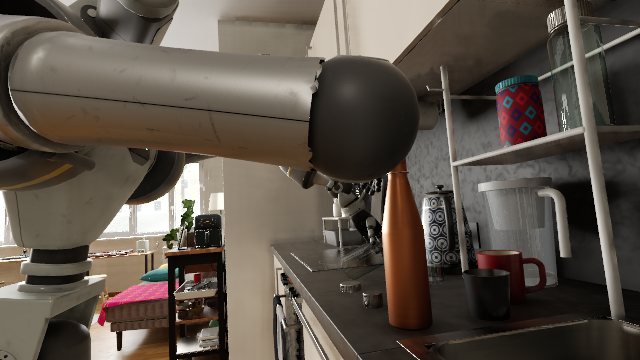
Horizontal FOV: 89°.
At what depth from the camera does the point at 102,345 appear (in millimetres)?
3113

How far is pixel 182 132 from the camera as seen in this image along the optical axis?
23.4cm

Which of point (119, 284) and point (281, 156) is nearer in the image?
point (281, 156)

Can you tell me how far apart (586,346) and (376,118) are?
54.4 centimetres

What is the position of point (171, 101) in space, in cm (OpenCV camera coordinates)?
(-10.2, -5.4, 22.5)

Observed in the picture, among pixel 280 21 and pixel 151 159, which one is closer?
pixel 151 159

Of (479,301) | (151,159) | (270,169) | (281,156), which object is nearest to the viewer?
(281,156)

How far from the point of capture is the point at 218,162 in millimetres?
5817

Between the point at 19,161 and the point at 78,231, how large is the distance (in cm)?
18.9

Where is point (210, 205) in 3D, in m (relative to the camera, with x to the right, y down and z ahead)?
(-1.767, 0.411, 5.308)

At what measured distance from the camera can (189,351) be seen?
2369 mm

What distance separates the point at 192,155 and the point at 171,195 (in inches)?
212.43

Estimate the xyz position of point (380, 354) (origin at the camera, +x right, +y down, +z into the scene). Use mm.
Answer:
(79, 227, 428)

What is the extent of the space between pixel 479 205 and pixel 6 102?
1.114 m

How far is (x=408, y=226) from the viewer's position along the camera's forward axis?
20.25 inches

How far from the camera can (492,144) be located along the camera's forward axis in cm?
99.2

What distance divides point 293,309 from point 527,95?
1.054m

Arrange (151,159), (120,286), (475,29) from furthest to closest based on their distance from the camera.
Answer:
(120,286)
(475,29)
(151,159)

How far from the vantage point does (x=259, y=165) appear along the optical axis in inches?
92.76

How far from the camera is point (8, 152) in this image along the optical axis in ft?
1.120

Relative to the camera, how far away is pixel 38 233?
0.415 m

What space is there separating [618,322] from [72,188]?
0.774 metres

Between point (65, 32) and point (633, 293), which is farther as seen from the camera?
point (633, 293)
